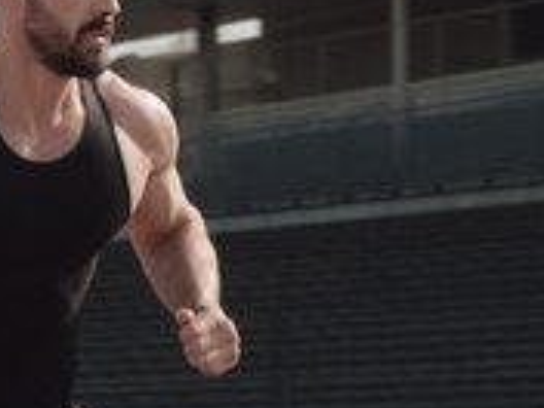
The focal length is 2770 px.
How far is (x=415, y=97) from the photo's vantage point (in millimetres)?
40673

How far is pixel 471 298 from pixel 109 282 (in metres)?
7.95

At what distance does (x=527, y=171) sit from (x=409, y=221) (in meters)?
2.16

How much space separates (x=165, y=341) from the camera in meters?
38.0

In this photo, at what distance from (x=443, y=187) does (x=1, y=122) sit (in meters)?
32.9

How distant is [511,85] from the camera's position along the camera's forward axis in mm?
39119

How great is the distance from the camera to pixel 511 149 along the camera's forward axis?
37.6m

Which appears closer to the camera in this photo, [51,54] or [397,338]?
[51,54]

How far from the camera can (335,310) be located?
36.9m

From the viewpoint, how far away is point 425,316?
116 ft

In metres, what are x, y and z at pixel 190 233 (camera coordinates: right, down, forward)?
(-0.18, 0.06, 5.97)

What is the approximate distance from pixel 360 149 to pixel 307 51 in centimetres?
360

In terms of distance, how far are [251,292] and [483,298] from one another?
4748 millimetres

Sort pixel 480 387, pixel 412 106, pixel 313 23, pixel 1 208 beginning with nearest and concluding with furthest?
pixel 1 208 → pixel 480 387 → pixel 412 106 → pixel 313 23

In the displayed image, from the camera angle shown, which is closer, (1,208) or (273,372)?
(1,208)

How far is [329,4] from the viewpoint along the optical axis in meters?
47.3

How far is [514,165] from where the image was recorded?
37.4 metres

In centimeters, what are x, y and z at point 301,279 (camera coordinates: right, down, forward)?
(41, 105, 3857)

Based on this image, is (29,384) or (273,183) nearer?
(29,384)

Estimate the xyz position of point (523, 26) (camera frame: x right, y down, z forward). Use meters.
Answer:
(3.67, -2.60, 41.09)

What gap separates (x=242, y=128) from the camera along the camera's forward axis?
41.9m

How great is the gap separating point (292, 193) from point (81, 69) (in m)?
34.7

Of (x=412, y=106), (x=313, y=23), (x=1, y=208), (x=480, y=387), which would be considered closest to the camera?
(x=1, y=208)
